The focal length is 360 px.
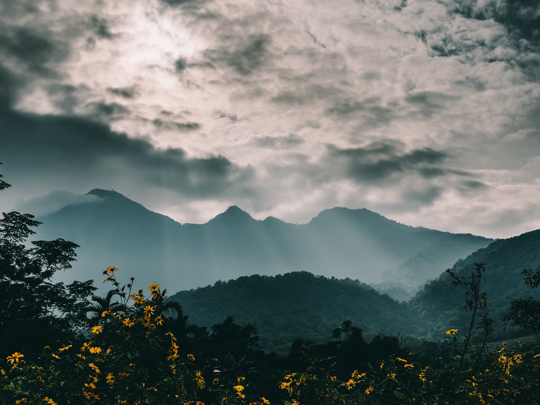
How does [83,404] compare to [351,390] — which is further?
[351,390]

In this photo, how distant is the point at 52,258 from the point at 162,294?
2732 cm

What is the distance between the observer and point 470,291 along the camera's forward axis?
4.55 metres

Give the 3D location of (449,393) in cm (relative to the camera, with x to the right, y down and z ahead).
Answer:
(268, 284, 508)

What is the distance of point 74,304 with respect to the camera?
88.8 feet

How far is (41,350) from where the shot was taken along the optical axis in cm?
2005

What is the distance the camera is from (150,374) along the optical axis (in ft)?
15.1

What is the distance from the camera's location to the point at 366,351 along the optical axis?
121 feet

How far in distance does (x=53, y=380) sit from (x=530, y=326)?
17.3 meters

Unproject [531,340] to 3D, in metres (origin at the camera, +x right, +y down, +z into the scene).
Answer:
(36.62, 19.33, 46.76)

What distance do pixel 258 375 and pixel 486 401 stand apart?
3029 cm

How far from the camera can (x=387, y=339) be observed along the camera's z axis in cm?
4357

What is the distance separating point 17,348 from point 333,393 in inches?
876

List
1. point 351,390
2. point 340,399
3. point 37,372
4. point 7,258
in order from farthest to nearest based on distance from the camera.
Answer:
1. point 7,258
2. point 351,390
3. point 37,372
4. point 340,399

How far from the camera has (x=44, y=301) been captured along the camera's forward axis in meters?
25.6

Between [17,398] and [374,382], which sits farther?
[374,382]

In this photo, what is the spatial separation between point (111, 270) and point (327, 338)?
57087 mm

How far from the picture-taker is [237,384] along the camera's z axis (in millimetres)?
5669

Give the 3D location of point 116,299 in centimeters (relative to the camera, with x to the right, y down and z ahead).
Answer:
(-1331, 852, 3256)

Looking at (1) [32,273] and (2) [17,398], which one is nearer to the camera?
(2) [17,398]

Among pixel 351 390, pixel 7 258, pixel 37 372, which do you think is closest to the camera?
pixel 37 372

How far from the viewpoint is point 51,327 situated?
2485 cm

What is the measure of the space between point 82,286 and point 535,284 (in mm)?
29011
